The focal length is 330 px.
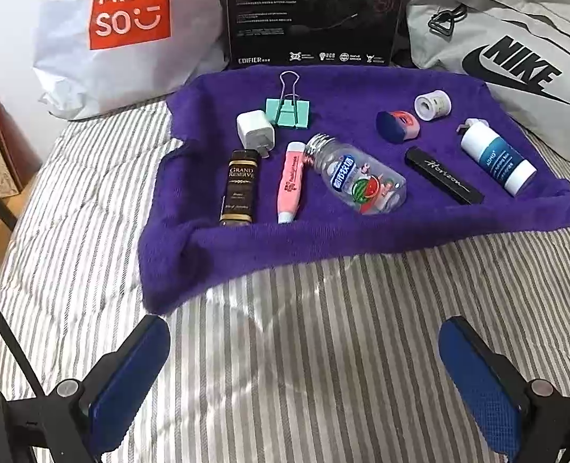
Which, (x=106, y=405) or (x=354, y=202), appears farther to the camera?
(x=354, y=202)

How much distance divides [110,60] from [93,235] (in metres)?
0.184

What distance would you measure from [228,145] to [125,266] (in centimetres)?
14.0

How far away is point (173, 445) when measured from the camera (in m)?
0.153

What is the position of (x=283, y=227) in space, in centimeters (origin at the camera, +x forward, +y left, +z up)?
(19.7, 0.1, 0.3)

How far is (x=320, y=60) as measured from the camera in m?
0.375

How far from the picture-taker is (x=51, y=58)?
262 mm

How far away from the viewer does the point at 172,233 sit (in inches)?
7.34

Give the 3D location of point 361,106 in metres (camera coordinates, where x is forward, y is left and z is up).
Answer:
(0.324, -0.081, 0.134)

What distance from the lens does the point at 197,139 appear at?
0.250 metres

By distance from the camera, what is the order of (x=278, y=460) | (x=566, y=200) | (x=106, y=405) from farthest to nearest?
(x=566, y=200)
(x=278, y=460)
(x=106, y=405)

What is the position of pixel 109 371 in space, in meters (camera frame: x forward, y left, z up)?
(0.074, 0.049, -0.038)

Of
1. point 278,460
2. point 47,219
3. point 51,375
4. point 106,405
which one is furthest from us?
point 47,219

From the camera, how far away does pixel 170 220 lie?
0.637 feet

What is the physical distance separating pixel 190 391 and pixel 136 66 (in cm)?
30.8

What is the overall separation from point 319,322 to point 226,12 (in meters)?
0.353

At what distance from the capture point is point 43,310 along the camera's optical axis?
7.91 inches

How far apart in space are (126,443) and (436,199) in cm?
29.2

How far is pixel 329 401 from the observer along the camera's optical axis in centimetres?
17.0

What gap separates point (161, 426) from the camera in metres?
0.160

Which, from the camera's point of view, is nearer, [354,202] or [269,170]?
[354,202]

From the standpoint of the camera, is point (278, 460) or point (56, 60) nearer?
point (278, 460)

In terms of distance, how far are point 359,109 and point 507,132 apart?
0.167 metres
